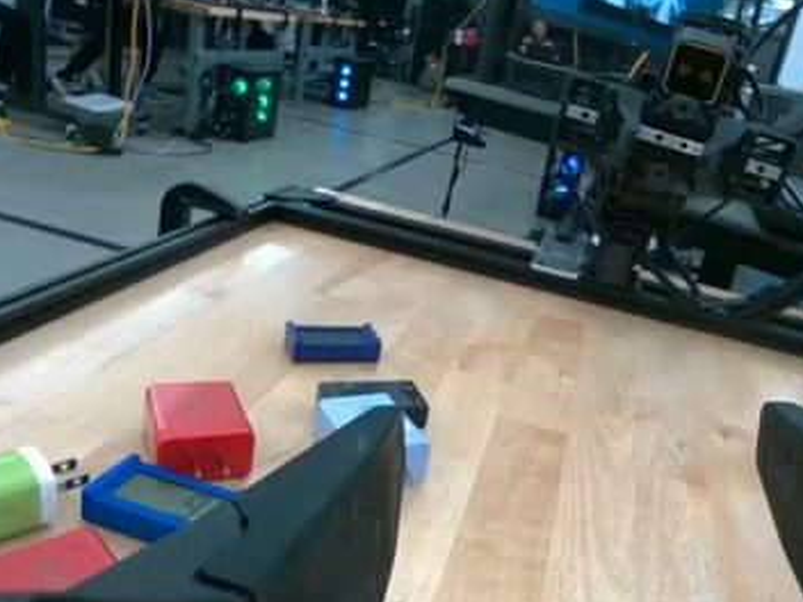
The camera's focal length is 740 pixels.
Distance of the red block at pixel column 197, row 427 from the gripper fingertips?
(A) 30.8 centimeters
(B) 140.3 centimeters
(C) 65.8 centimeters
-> A
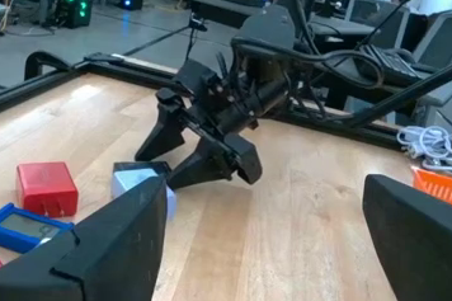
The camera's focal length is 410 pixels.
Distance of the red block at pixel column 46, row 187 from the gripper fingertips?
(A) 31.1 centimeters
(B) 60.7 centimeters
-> A
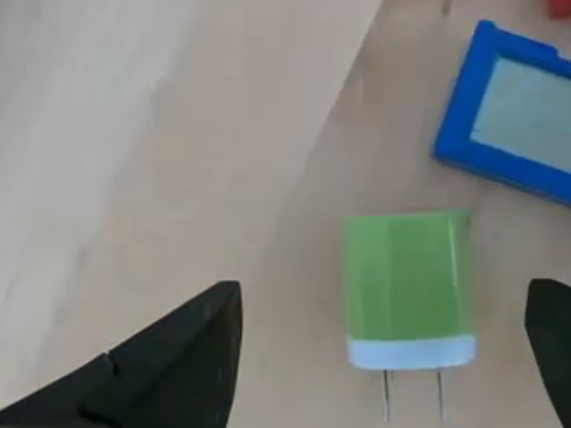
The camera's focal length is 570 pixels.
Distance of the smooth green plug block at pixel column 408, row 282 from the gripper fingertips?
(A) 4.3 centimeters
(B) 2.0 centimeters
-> B
